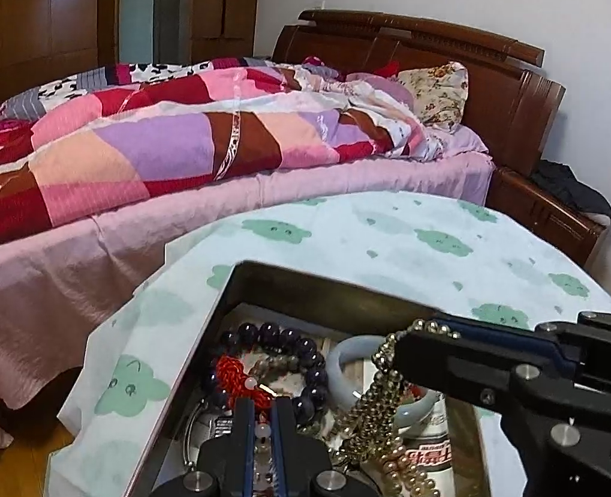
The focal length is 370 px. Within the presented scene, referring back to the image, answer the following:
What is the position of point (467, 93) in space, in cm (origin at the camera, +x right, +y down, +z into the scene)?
(77.2, -75.3, 152.2)

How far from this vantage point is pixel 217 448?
84 mm

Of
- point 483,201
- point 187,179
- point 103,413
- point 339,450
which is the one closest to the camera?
point 339,450

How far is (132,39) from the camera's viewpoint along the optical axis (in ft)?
10.006

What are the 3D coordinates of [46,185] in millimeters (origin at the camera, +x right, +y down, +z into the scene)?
(-484, -144, 575)

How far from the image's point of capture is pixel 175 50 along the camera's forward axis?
2.848 metres

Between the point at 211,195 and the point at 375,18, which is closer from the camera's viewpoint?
the point at 211,195

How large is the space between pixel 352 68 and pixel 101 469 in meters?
2.280

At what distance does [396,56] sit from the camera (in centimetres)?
182.1

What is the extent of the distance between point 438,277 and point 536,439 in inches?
11.70

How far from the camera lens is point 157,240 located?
68.1 cm

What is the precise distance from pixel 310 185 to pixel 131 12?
11.355ft

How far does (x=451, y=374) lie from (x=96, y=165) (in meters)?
0.731

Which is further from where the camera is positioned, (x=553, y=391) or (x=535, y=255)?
(x=535, y=255)

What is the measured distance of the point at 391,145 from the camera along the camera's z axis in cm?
117.2

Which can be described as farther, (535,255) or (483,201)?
(483,201)

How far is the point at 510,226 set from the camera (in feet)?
1.548

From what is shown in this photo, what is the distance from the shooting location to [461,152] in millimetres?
1418

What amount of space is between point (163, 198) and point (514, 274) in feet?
2.085

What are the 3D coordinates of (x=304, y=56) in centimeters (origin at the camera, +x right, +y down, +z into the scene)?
(3.1, -135.5, 235.3)

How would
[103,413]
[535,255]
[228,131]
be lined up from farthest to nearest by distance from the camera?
[228,131] > [535,255] > [103,413]

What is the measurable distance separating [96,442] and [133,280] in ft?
1.850

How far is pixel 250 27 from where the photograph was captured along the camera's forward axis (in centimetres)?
305.0
